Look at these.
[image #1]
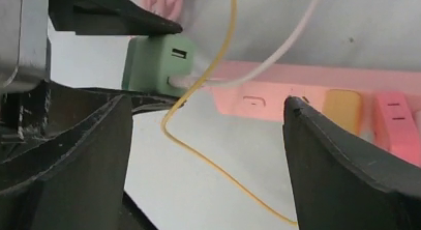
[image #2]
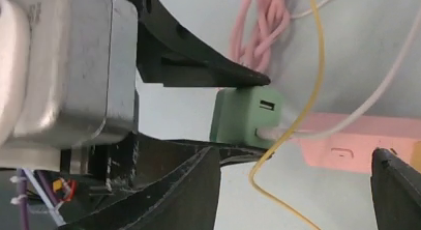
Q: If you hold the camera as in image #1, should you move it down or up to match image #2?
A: up
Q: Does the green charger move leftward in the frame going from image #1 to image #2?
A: no
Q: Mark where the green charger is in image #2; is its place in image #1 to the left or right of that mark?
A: left
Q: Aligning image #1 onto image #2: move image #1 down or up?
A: down
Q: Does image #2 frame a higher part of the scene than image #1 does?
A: yes
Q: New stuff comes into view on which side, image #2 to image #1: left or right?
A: right
